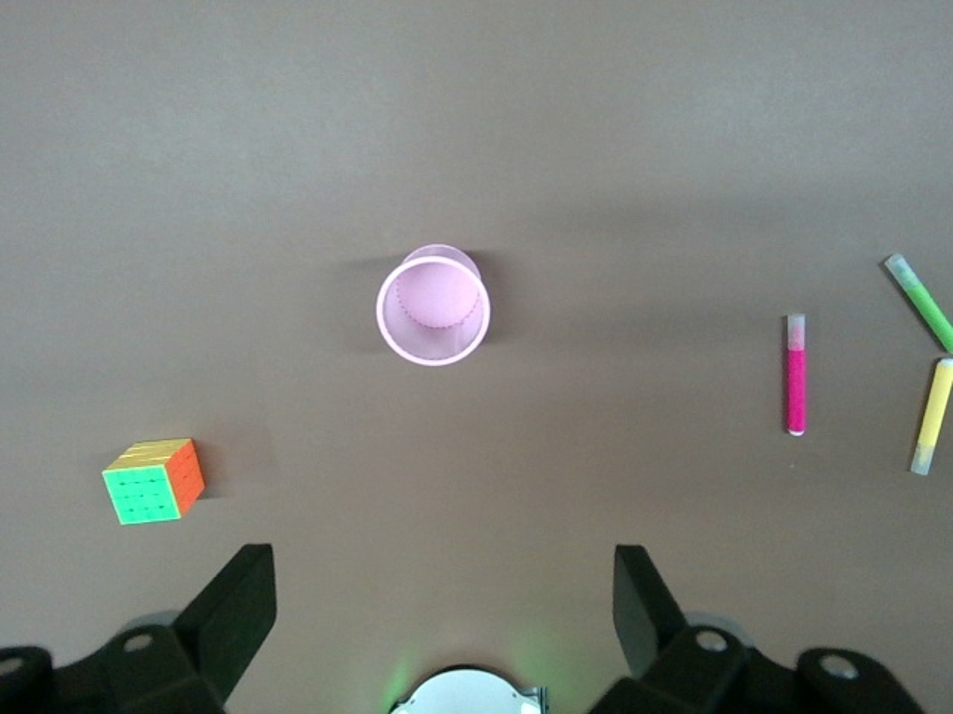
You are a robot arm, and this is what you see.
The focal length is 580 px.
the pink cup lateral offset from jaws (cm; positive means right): -4
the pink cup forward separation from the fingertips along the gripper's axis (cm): 39
